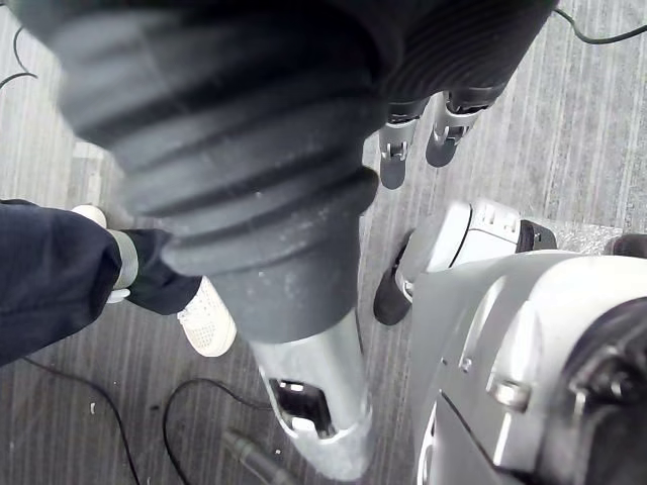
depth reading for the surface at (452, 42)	6.5 cm
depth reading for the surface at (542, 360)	9.8 cm
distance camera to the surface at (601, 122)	52.8 cm
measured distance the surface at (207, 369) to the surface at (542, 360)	68.5 cm
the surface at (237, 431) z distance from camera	64.9 cm
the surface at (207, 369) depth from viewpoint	66.8 cm
